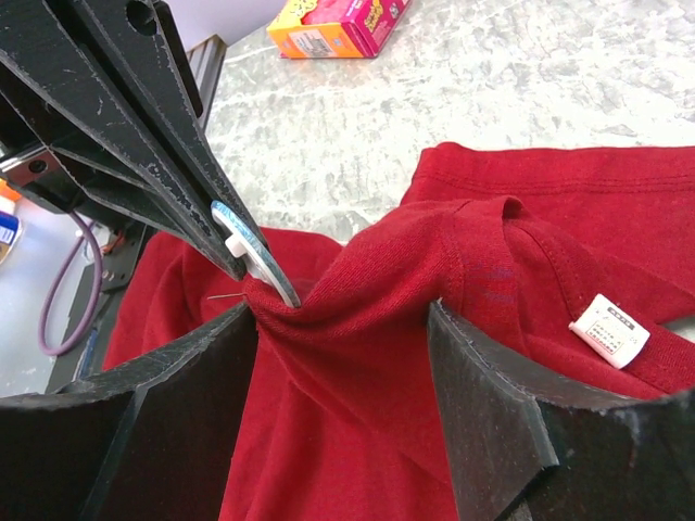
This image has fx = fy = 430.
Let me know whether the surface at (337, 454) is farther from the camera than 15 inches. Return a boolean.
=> False
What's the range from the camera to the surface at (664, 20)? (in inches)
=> 10.3 inches.
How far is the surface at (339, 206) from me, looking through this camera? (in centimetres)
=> 33.8 centimetres.
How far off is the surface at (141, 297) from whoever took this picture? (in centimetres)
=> 39.7 centimetres.
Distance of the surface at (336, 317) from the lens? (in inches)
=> 5.3 inches.
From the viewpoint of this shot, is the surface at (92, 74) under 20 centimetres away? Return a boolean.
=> True
